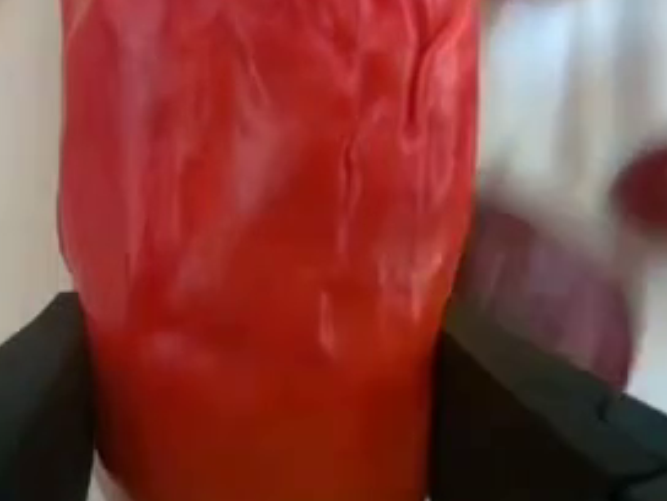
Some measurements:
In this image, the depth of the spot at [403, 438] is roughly 9.2 cm.
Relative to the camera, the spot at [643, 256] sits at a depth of 33.3 cm.
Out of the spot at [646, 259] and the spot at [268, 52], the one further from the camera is the spot at [646, 259].
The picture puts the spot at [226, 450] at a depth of 8.6 cm.
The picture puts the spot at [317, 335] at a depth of 8.6 cm.
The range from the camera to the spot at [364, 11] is 8.2 cm.
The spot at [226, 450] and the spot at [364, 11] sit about 4.8 cm from each other.
